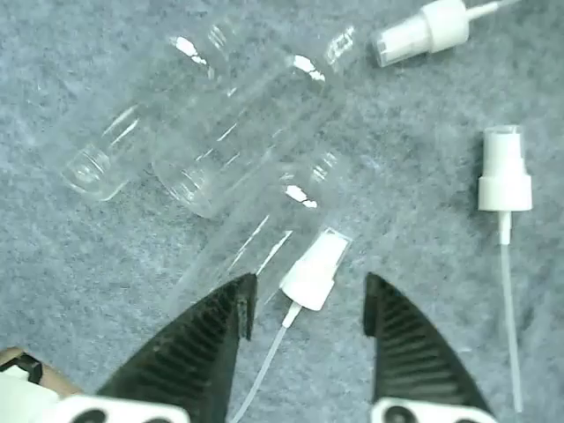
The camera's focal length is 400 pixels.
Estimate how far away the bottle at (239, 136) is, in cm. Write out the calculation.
Real size ≈ 12.8 cm
Endpoints: (170, 193), (358, 41)
Apparent size = √((358 − 170)² + (193 − 41)²) = 242 px
Distance = focal length × real size / apparent size = 400 × 12.8 / 242 = 21.2 cm
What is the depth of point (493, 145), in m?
0.189
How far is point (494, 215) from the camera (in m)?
0.205
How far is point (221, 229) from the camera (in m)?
0.217
